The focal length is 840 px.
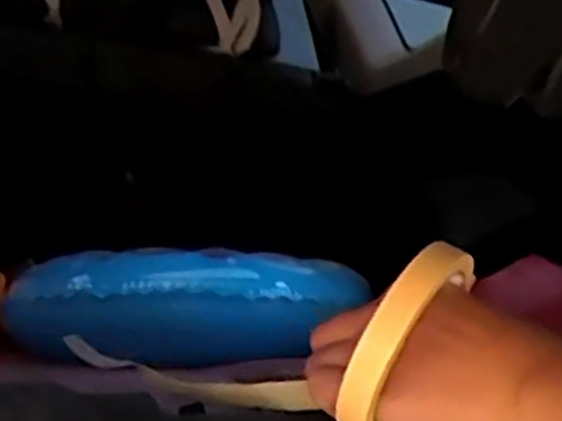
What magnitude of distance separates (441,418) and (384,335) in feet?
0.152

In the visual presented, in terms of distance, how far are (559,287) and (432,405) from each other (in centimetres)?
76.4

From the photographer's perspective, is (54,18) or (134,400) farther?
(54,18)

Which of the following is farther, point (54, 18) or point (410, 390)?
point (54, 18)

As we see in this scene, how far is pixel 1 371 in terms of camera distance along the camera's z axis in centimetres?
93.9

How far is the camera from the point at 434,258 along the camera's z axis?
356 millimetres

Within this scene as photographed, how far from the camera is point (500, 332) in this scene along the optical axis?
363 millimetres

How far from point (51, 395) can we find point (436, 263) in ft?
0.619

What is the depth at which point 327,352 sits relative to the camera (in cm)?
40.0

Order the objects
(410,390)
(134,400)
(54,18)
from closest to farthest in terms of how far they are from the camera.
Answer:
(410,390)
(134,400)
(54,18)

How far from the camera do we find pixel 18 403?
37.5cm

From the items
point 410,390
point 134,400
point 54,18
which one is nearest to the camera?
point 410,390

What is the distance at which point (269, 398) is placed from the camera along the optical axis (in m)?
0.428

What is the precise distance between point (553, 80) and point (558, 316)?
775 mm

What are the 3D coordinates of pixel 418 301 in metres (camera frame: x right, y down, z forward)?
(0.057, 0.037, 0.342)

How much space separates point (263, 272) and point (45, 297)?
23.9cm

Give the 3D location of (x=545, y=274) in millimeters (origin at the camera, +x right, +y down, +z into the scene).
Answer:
(350, 85, 1086)

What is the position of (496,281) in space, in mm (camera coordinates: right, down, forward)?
(286, 94, 1096)

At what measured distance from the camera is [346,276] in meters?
1.037

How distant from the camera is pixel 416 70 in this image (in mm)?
1501

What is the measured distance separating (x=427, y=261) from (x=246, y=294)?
57.0cm

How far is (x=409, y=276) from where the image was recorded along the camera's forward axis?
345 mm

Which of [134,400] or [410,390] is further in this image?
[134,400]
